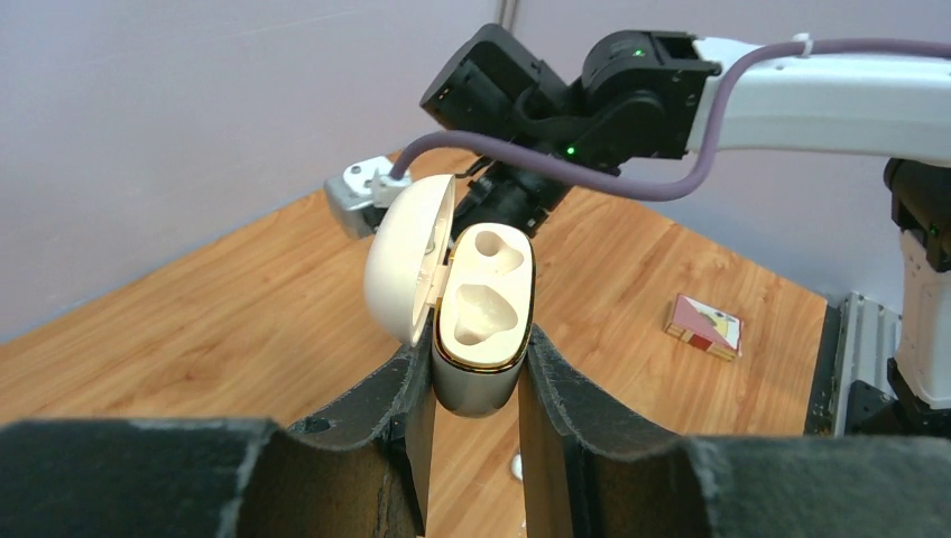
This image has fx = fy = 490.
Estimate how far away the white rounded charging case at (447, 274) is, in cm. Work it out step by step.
Actual size ~ 4.7 cm
Endpoints: (392, 204), (519, 365)
Size in the image = sqrt((519 - 392)**2 + (365 - 204)**2) = 205 px
Depth = focal length * actual size / size in the image = 490 * 4.7 / 205 = 11.2 cm
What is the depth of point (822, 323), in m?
0.713
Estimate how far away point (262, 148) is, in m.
0.603
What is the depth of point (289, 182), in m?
0.668
